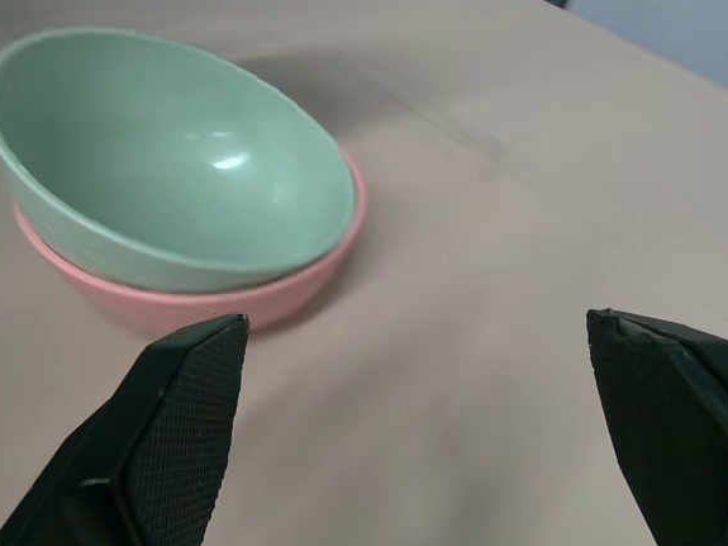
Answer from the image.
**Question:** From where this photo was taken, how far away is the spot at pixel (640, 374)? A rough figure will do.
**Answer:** ~8 centimeters

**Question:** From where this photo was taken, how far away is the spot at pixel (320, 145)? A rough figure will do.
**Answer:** ~24 centimeters

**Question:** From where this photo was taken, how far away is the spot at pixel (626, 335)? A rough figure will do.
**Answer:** ~8 centimeters

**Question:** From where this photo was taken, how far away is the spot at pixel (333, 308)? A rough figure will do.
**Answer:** ~24 centimeters

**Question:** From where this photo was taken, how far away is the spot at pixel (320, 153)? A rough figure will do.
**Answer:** ~24 centimeters

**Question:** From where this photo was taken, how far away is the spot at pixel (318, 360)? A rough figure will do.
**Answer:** ~22 centimeters

